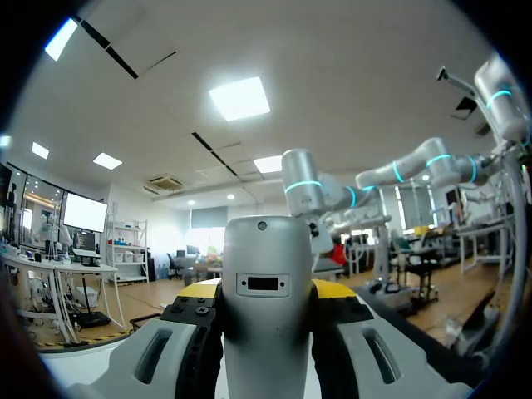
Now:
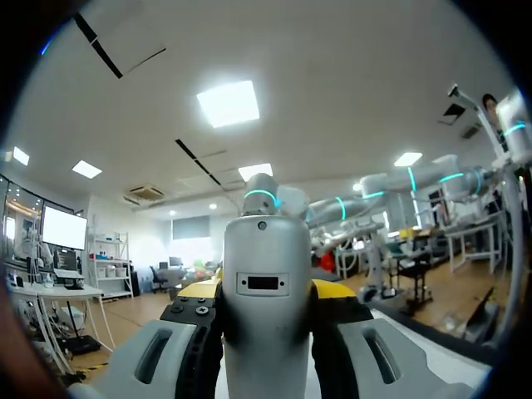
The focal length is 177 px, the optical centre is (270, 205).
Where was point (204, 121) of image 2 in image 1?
[217, 115]
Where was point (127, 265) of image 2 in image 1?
[145, 251]
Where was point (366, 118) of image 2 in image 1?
[376, 111]
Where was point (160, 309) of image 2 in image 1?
[173, 295]
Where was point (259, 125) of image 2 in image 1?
[271, 119]
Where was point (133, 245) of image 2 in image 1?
[151, 233]
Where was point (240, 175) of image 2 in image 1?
[256, 167]
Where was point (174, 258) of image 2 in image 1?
[191, 246]
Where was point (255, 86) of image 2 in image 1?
[263, 81]
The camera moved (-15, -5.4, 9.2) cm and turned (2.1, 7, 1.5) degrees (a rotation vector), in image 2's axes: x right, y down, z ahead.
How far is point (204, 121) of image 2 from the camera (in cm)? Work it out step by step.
Same point in image 1: (217, 115)
Lens distortion: too large to triangulate
Estimated depth ≈ 190.4 cm
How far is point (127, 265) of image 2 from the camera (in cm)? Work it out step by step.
Same point in image 1: (145, 251)
Lens distortion: too large to triangulate
Estimated depth ≈ 325.0 cm
